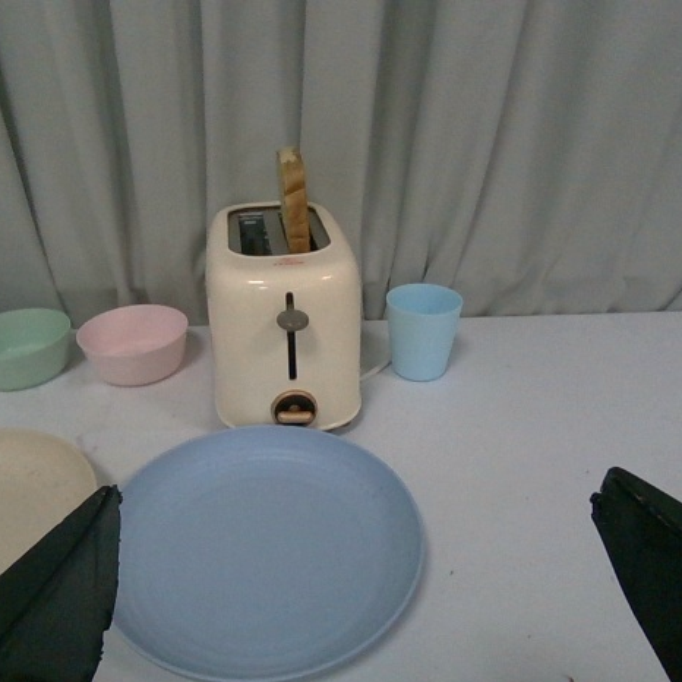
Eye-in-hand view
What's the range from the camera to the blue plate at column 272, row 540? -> about 42.5 centimeters
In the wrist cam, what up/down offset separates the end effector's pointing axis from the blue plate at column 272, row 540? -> down: 25.8 centimeters
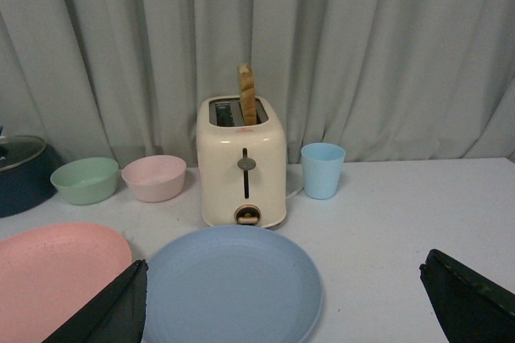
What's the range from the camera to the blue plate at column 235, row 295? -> about 42.0 centimeters
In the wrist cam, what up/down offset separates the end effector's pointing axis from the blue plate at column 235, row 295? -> down: 25.9 centimeters
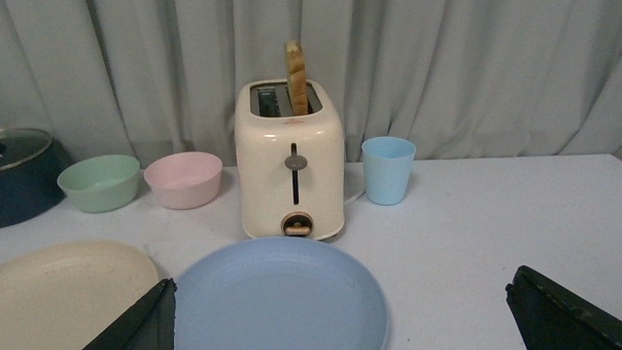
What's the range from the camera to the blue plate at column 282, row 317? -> about 42.5 centimeters
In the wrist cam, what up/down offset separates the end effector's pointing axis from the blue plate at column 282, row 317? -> down: 25.8 centimeters
